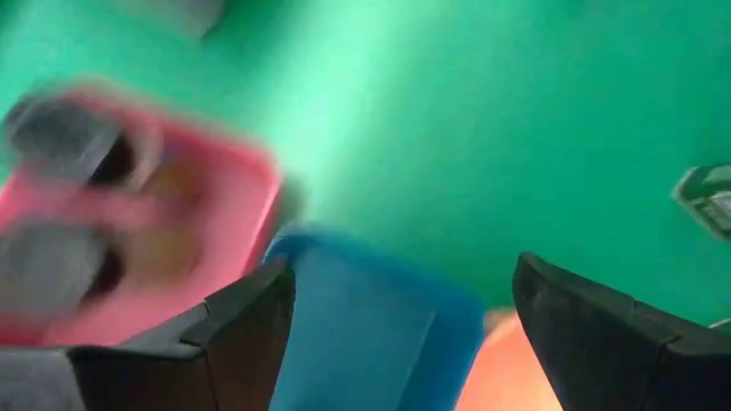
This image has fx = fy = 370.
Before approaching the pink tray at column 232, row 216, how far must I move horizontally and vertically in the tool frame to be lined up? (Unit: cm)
10.6 cm to the left and 3.8 cm down.
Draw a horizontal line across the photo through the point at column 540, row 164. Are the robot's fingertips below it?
Yes.
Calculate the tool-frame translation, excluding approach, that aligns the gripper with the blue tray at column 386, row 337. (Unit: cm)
0.2 cm to the right and 12.0 cm down.
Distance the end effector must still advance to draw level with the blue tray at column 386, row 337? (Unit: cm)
Around 12.0 cm.
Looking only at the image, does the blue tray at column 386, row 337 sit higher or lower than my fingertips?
Lower.
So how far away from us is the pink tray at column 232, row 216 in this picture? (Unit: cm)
Around 25.8 cm.
